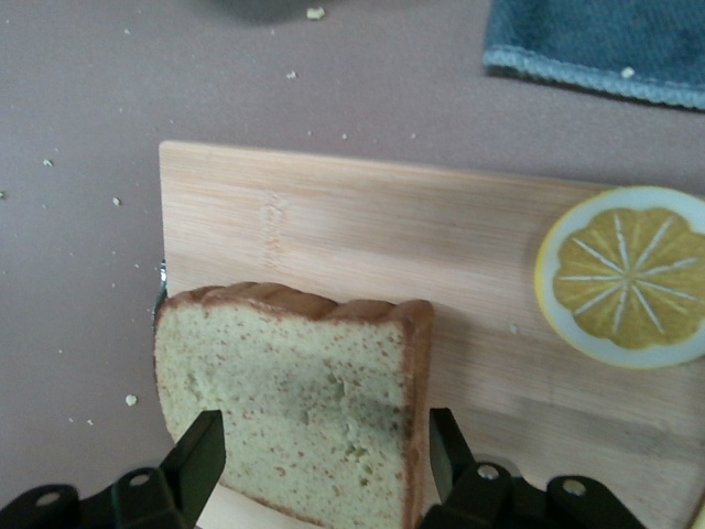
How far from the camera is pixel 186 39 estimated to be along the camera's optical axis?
202 millimetres

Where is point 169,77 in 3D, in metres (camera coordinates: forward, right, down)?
(0.213, -0.093, -0.095)

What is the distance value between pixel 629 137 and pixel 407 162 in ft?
0.251

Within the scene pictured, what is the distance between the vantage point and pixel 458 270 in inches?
6.35

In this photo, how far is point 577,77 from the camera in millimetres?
136

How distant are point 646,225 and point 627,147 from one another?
2.8 cm

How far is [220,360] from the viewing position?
0.201m

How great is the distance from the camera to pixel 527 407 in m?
0.162

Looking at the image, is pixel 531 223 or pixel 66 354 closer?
pixel 531 223

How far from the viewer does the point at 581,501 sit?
0.310 ft

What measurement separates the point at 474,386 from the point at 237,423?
0.115m

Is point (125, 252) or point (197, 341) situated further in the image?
point (125, 252)

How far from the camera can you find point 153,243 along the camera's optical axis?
0.810ft

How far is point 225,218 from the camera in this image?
203mm

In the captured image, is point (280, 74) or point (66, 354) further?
point (66, 354)

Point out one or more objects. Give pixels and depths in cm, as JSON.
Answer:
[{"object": "slice", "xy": [292, 398], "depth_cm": 18.8}]

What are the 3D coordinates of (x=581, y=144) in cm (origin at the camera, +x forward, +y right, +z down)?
(14.4, 7.7, -4.1)

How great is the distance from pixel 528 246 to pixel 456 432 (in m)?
0.068
